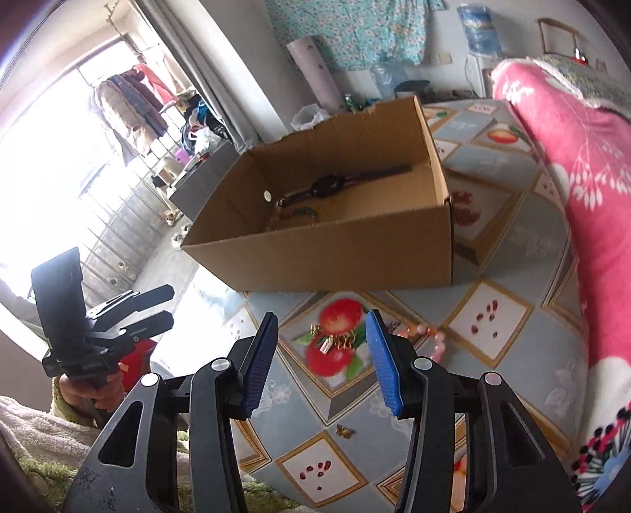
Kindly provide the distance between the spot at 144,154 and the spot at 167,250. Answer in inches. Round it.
35
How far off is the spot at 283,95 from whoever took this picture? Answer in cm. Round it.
153
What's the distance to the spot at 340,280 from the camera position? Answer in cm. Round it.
22
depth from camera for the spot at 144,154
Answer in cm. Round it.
154
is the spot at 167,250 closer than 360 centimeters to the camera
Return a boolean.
True
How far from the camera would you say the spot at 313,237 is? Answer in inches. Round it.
7
